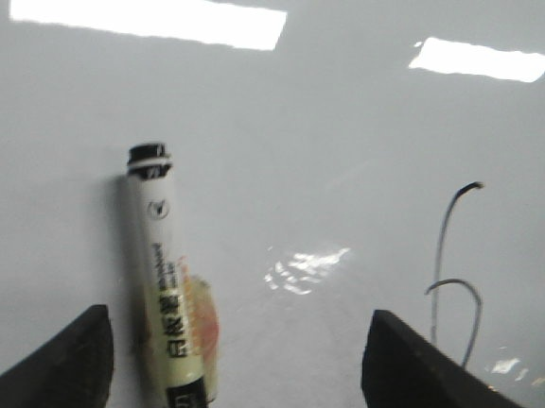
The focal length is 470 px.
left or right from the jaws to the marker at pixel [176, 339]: left
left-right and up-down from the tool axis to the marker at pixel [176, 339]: 2.1 cm to the left, then 2.5 cm down
